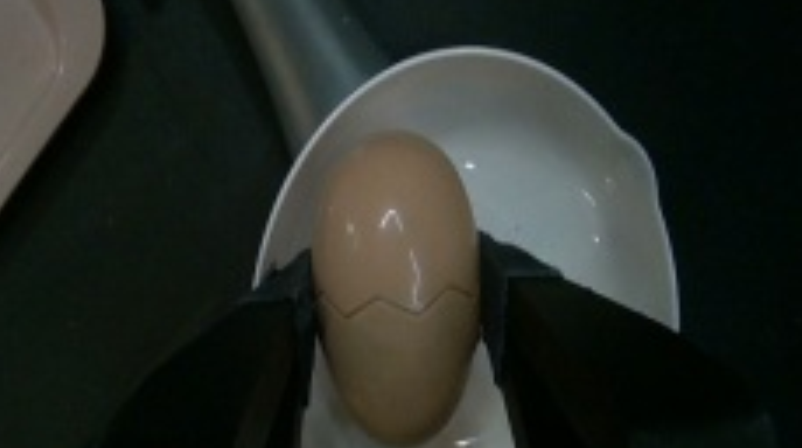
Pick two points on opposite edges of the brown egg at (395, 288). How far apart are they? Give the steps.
Physical size ≈ 3.6 cm
Opposite edges: (316, 288), (478, 288)
Apparent size = 478 - 316 = 162 px
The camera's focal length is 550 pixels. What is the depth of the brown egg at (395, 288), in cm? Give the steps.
Distance = focal length × physical size / apparent size = 550 × 3.6 / 162 = 12.2 cm
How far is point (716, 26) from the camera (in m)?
0.168
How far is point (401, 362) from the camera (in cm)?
11.4
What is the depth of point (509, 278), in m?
0.115
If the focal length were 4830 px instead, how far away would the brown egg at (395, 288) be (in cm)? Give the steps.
Distance = focal length × physical size / apparent size = 4830 × 3.6 / 162 = 107.3 cm
